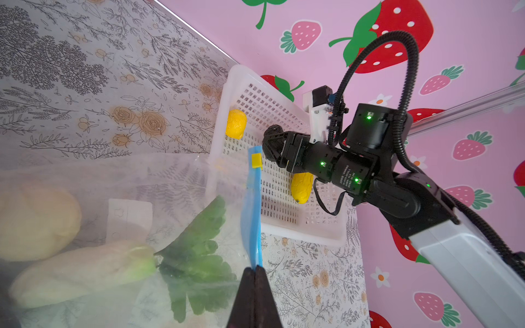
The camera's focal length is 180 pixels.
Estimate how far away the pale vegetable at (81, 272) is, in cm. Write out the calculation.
Actual size ≈ 4.4 cm
Endpoints: (75, 249), (87, 293)
Size in the image = √((87 − 75)² + (293 − 249)²) = 46 px
Distance = focal length × actual size / size in the image = 180 × 4.4 / 46 = 17.2 cm
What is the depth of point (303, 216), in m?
0.496
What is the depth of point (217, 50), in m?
0.452
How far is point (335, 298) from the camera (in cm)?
51.2
